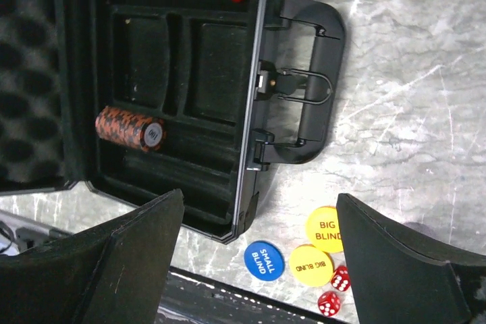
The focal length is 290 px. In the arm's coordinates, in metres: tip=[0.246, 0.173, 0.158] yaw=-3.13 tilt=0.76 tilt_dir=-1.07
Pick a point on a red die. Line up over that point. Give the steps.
Red die: at (329, 300)
Going straight down, the gripper lands at: (328, 149)
Gap right in the picture ≈ 0.010 m
Gap up in the picture ≈ -0.156 m
Picture right, in the arm's axes = (cos(yaw), sin(yaw)) = (cos(-3.13), sin(-3.13)) = (-1.000, -0.012)
Picture up, in the arm's axes = (-sin(yaw), cos(yaw)) = (0.012, -1.000)
Move = gap right × picture right + gap up × picture up = 0.010 × (-1.000, -0.012) + (-0.156) × (0.012, -1.000) = (-0.012, 0.156) m
Goal = tip + move = (0.246, 0.173) + (-0.012, 0.156) = (0.234, 0.329) m
Length of the move = √((-0.012)² + 0.156²) = 0.156 m
Lined up before the move (within 0.02 m)? 0.156 ≥ 0.02, so no
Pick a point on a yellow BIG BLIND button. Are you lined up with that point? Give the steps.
Yellow BIG BLIND button: at (322, 229)
Going straight down, the gripper lands at: (328, 149)
Gap right in the picture ≈ -0.001 m
Gap up in the picture ≈ -0.082 m
Picture right, in the arm's axes = (cos(yaw), sin(yaw)) = (cos(-3.13), sin(-3.13)) = (-1.000, -0.012)
Picture up, in the arm's axes = (-sin(yaw), cos(yaw)) = (0.012, -1.000)
Move = gap right × picture right + gap up × picture up = -0.001 × (-1.000, -0.012) + (-0.082) × (0.012, -1.000) = (0.000, 0.082) m
Goal = tip + move = (0.246, 0.173) + (0.000, 0.082) = (0.246, 0.255) m
Length of the move = √(0.000² + 0.082²) = 0.082 m
Lined up (within 0.02 m)? 0.082 ≥ 0.02, so no
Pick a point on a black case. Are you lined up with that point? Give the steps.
Black case: at (166, 59)
Going straight down, the gripper lands at: (328, 149)
Gap right in the picture ≈ -0.170 m
Gap up in the picture ≈ 0.089 m
Picture right, in the arm's axes = (cos(yaw), sin(yaw)) = (cos(-3.13), sin(-3.13)) = (-1.000, -0.012)
Picture up, in the arm's axes = (-sin(yaw), cos(yaw)) = (0.012, -1.000)
Move = gap right × picture right + gap up × picture up = -0.170 × (-1.000, -0.012) + 0.089 × (0.012, -1.000) = (0.171, -0.087) m
Goal = tip + move = (0.246, 0.173) + (0.171, -0.087) = (0.417, 0.086) m
Length of the move = √(0.171² + (-0.087)²) = 0.192 m
Lined up (within 0.02 m)? 0.192 ≥ 0.02, so no
